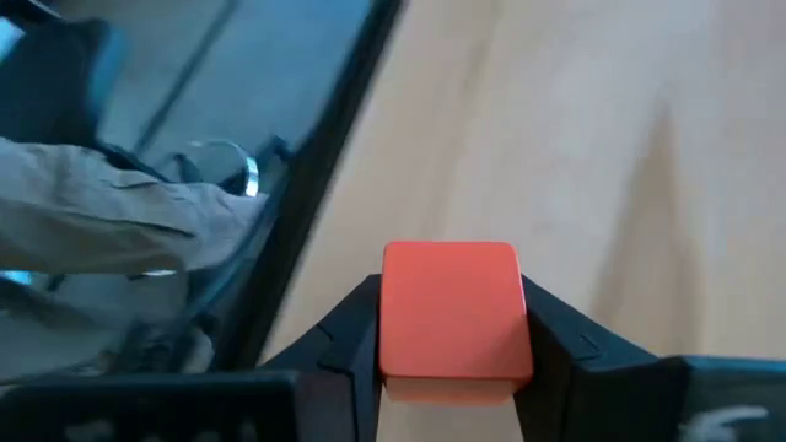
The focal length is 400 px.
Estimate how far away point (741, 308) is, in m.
0.109
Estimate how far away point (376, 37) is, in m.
0.207
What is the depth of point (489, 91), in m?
0.169
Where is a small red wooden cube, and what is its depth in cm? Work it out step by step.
Location: (452, 307)
Edge pixels: (378, 322), (527, 322)
Size in pixels = 527 − 378 = 149 px
Real size ≈ 3.0 cm
Distance = focal length × real size / size in pixels = 400 × 3.0 / 149 = 8.1 cm
